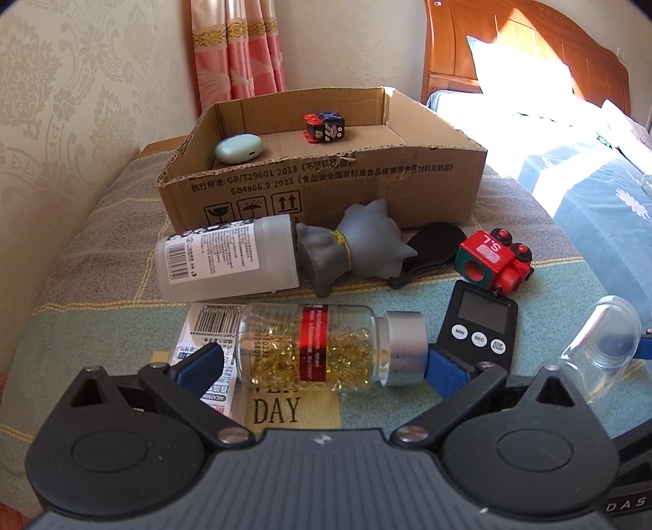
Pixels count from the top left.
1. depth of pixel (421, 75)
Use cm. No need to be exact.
125cm
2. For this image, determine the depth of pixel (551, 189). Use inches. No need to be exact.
23in
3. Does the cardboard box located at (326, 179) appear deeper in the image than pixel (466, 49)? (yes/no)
no
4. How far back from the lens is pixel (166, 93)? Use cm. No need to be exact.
55cm
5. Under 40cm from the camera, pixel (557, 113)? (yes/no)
no
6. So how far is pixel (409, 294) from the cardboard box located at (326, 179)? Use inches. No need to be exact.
4in
